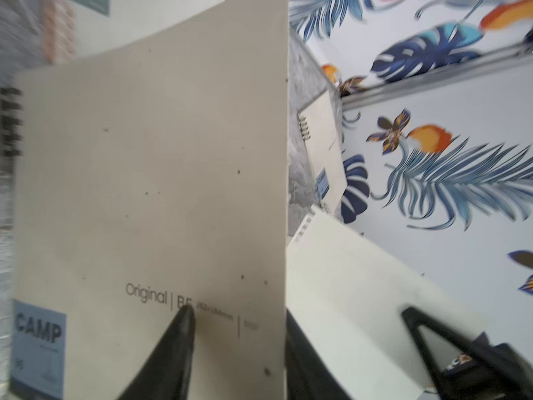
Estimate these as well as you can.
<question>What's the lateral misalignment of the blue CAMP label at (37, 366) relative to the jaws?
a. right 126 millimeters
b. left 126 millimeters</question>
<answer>b. left 126 millimeters</answer>
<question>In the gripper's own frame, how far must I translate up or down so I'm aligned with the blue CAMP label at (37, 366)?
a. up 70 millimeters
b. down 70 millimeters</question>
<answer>b. down 70 millimeters</answer>
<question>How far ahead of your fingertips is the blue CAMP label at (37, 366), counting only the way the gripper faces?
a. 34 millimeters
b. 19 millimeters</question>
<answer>b. 19 millimeters</answer>
